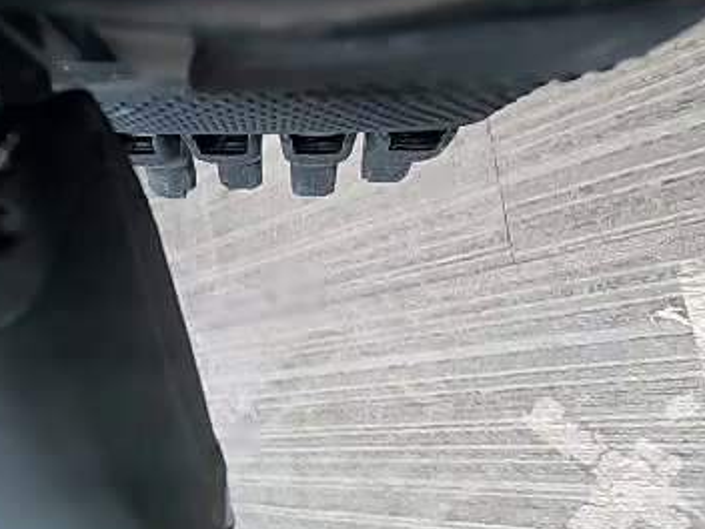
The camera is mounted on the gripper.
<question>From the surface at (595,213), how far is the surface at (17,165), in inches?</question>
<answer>24.9 inches</answer>
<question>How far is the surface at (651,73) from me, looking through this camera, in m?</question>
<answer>0.595 metres</answer>
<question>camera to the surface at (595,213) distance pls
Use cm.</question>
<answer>62.2 centimetres</answer>
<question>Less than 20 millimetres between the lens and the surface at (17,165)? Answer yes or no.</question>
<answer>No</answer>
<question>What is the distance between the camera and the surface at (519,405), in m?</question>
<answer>0.666 metres</answer>
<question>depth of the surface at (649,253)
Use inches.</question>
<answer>23.4 inches</answer>
